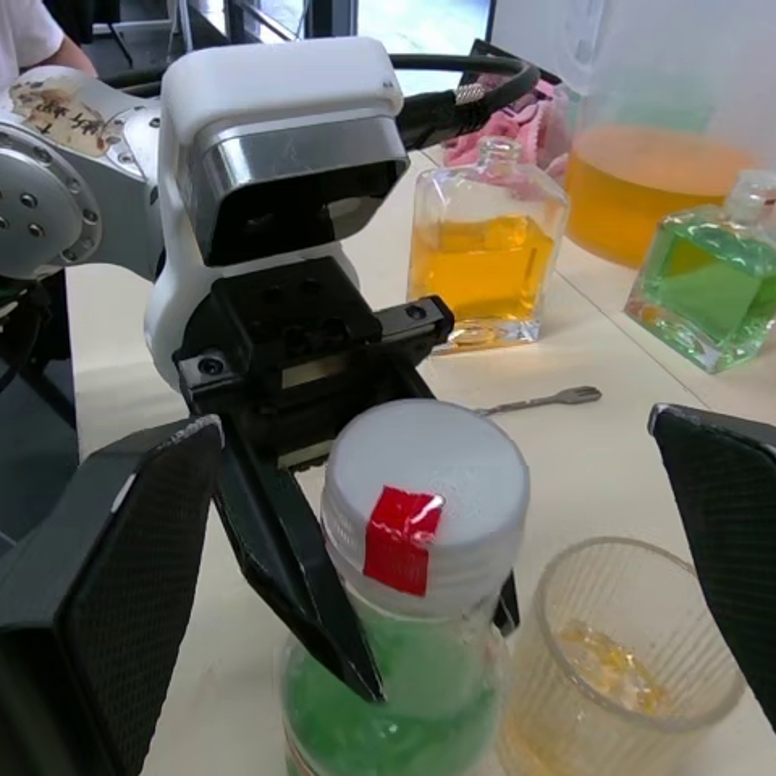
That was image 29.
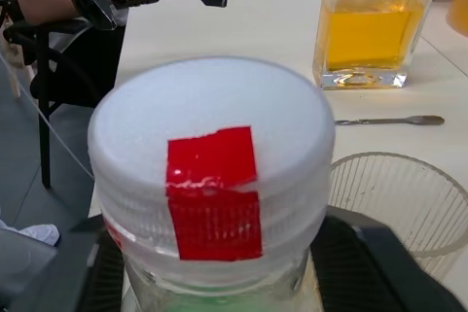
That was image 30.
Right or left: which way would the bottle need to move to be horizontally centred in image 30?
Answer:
left
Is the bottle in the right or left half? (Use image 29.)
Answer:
right
